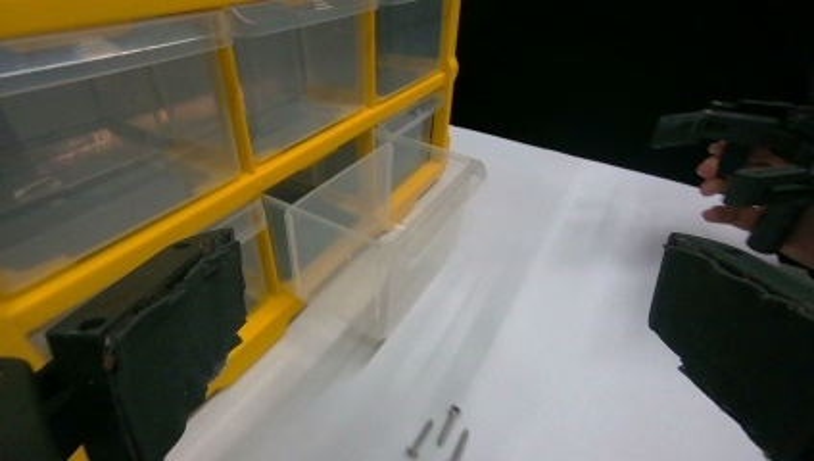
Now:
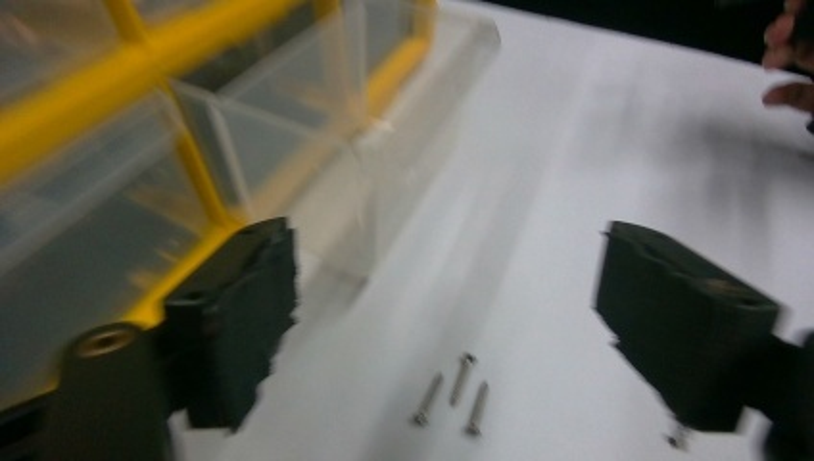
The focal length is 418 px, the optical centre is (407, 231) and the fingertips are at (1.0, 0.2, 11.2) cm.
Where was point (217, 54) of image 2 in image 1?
[293, 178]
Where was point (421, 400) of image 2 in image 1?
[414, 439]
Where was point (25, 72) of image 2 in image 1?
[188, 188]
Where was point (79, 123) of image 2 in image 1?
[209, 219]
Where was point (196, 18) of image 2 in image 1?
[284, 156]
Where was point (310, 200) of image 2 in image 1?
[342, 279]
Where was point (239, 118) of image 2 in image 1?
[301, 217]
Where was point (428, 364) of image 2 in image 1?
[423, 412]
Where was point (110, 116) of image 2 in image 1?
[226, 216]
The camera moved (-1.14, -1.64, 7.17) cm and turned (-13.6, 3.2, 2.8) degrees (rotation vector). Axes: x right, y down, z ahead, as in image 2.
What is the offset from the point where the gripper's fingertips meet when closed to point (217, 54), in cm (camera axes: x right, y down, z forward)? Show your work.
Match in image 1: (293, 178)
Lens distortion: small
Corrected for the turn = (293, 178) rotated by (13.6, -3.2, -2.8) degrees = (254, 77)
Shift in x = 254 - 217 = 37 px
Pixels from centre = 254 - 407 = -153 px
Depth = (focal length * move right - pixels from centre * move ahead) / shift = (418 * (-1.14) - (-153) * 7.17) / 37 = (-476.52 - (-1097.01)) / 37 = 620.49 / 37 = 16.8 cm
Right of the camera = (x - centre x) * depth / focal length = (217 - 407) * 16.8 / 418 = -7.6 cm
Down from the camera = (y - centre y) * depth / focal length = (54 - 231) * 16.8 / 418 = -7.1 cm
From the fingertips = (right, down, depth) - fingertips = (-7.6, -7.1, 16.8) - (1.0, 0.2, 11.2) = (-8.6, -7.3, 5.6) cm
Between the fingers? no
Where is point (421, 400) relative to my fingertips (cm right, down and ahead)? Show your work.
Match in image 1: (414, 439)
Lens distortion: small
Corrected for the turn = (414, 439) rotated by (13.6, -3.2, -2.8) degrees = (398, 326)
Shift in y = 326 - 400 = -74 px
Pixels from centre = 326 - 231 = 95 px
Depth = (focal length * move down - pixels from centre * move ahead) / shift = (418 * (-1.64) - 95 * 7.17) / (-74) = (-685.52 - 681.15) / (-74) = -1366.67 / (-74) = 18.5 cm
Right of the camera = (x - centre x) * depth / focal length = (421 - 407) * 18.5 / 418 = 0.6 cm
Down from the camera = (y - centre y) * depth / focal length = (400 - 231) * 18.5 / 418 = 7.5 cm
From the fingertips = (right, down, depth) - fingertips = (0.6, 7.5, 18.5) - (1.0, 0.2, 11.2) = (-0.4, 7.3, 7.3) cm
Between the fingers? no
